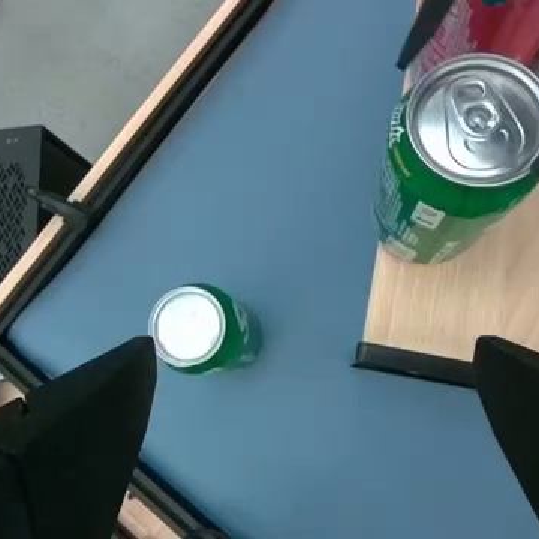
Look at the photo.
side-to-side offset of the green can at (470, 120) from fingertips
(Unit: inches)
Around 2.7 inches right.
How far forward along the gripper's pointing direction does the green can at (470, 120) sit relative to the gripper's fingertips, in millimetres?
Approximately 106 millimetres.
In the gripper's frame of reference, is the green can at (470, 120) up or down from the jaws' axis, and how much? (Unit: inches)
Move 1.9 inches up.
